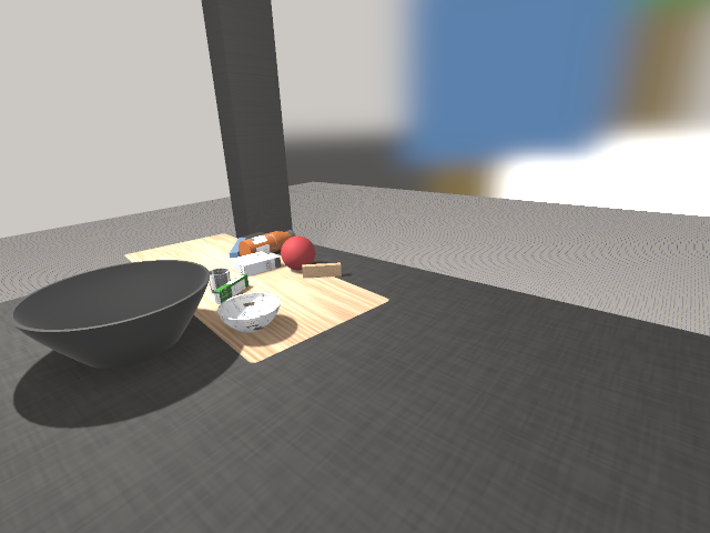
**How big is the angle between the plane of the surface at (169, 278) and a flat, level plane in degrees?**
59

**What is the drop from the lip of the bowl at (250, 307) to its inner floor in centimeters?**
3

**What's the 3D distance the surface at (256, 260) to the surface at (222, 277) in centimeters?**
11

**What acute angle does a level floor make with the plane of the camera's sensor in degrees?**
70

